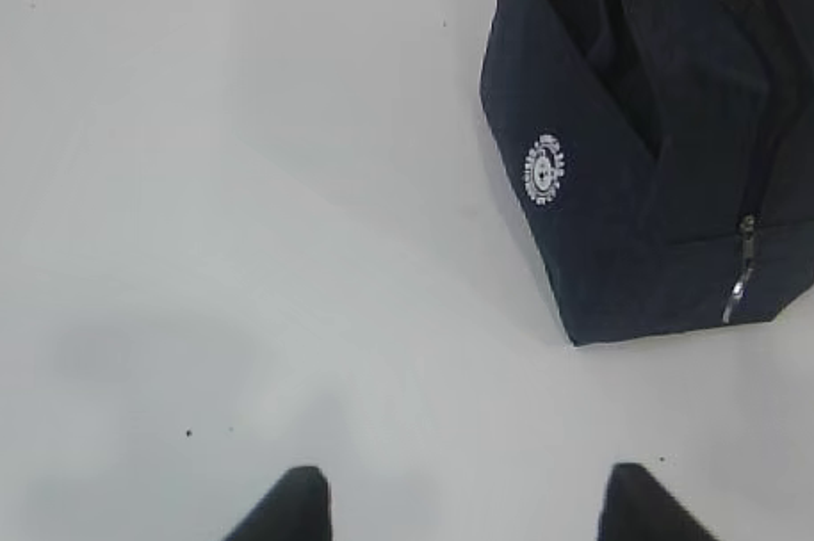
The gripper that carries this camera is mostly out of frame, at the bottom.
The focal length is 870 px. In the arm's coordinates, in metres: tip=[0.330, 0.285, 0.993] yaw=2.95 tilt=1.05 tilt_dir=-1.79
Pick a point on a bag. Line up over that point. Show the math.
Bag: pixel (688, 57)
Spot straight below the gripper: below the picture
Offset right in the picture ≈ 0.084 m
Offset up in the picture ≈ 0.213 m
Picture right, in the arm's axes = (cos(yaw), sin(yaw)) = (cos(2.95), sin(2.95)) = (-0.982, 0.190)
Picture up, in the arm's axes = (-sin(yaw), cos(yaw)) = (-0.190, -0.982)
Move = offset right * picture right + offset up * picture up = 0.084 * (-0.982, 0.190) + 0.213 * (-0.190, -0.982) = (-0.123, -0.193) m
Goal = tip + move = (0.330, 0.285) + (-0.123, -0.193) = (0.207, 0.092) m
Length of the move = sqrt((-0.123)^2 + (-0.193)^2) = 0.229 m
Already lined up (within 0.02 m)? 0.229 >= 0.02, so no
